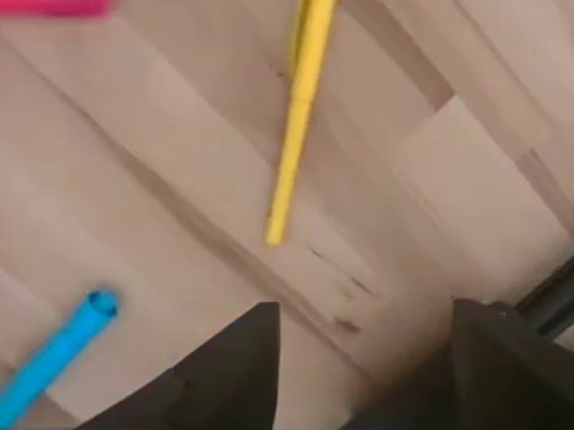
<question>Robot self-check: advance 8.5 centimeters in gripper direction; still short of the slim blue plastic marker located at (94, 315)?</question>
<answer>yes</answer>
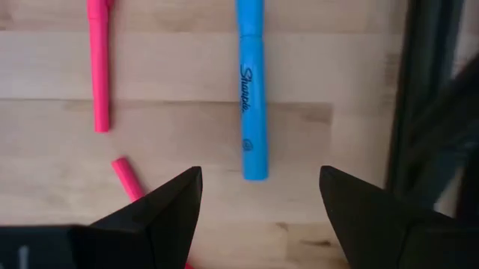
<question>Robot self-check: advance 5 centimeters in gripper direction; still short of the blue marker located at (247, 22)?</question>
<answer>yes</answer>
